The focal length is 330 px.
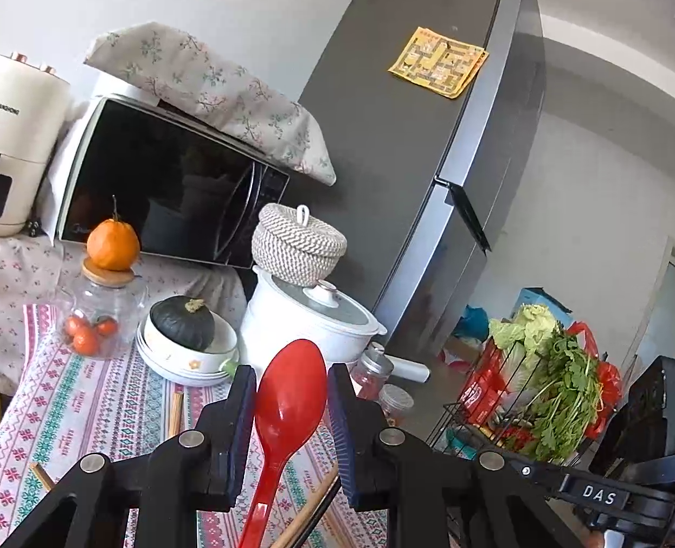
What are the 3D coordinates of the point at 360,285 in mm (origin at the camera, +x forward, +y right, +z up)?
(837, 59, -28)

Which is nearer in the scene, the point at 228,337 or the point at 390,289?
the point at 228,337

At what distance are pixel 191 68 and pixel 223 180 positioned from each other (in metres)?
0.244

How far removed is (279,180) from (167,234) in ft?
0.927

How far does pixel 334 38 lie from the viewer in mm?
980

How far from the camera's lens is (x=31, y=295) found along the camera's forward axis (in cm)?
40.7

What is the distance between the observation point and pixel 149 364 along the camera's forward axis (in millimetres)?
425

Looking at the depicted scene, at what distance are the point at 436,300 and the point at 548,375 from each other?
539mm

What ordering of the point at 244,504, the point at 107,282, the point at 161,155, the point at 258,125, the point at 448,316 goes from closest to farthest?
1. the point at 244,504
2. the point at 107,282
3. the point at 161,155
4. the point at 258,125
5. the point at 448,316

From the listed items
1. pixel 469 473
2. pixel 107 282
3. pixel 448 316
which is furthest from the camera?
pixel 448 316

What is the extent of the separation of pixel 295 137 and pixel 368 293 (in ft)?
1.338

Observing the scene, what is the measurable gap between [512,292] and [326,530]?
3.044m

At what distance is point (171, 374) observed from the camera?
0.426 metres

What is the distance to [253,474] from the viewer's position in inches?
14.15

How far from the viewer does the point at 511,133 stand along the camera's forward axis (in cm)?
96.1

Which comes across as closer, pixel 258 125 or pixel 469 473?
pixel 469 473

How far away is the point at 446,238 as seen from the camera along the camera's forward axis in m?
0.792

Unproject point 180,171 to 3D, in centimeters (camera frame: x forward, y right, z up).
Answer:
(53.5, -27.9, 19.1)

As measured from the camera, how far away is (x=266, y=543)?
26.3 centimetres

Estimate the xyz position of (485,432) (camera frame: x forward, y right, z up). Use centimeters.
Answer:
(54.6, 29.6, -29.8)

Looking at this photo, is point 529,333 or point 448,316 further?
point 448,316

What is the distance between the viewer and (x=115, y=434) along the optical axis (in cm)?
29.1

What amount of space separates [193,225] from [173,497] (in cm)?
64.2
